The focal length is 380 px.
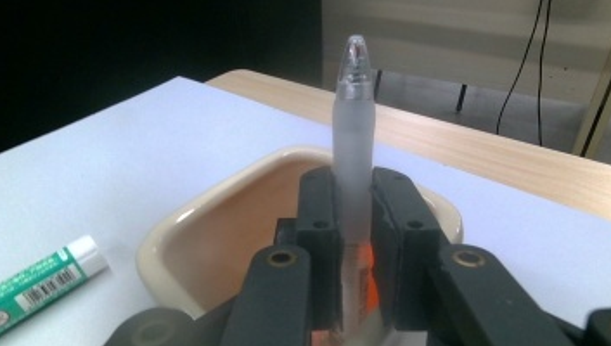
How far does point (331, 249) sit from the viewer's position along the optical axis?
2.98 inches

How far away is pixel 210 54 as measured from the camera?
1291 millimetres

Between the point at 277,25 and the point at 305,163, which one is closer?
the point at 305,163

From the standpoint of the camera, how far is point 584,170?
31.4 centimetres

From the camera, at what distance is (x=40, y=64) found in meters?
0.906

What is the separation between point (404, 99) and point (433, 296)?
187.3 cm

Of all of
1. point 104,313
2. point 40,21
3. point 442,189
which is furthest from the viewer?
point 40,21

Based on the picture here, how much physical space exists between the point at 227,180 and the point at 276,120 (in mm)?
266

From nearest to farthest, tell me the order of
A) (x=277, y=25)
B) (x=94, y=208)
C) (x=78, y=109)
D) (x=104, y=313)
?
1. (x=104, y=313)
2. (x=94, y=208)
3. (x=78, y=109)
4. (x=277, y=25)

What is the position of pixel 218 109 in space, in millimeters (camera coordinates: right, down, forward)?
(-99, -72, 436)

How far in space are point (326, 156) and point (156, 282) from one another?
7.5cm

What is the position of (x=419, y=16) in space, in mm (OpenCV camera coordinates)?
(420, -574, 1364)

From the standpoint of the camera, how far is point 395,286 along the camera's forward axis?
76 mm

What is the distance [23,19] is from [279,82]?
0.711m

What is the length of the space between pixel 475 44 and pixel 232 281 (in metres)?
1.369

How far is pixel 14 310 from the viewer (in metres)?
0.220

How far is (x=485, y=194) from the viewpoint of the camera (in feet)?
0.891

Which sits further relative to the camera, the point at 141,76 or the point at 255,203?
the point at 141,76

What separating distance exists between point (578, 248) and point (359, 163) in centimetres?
20.8

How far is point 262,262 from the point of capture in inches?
2.72

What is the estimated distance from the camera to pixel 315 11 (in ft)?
4.044

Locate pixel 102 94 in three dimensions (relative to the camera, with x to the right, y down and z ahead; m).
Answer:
(-0.548, -0.213, 1.035)

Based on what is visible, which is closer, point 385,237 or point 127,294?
point 385,237
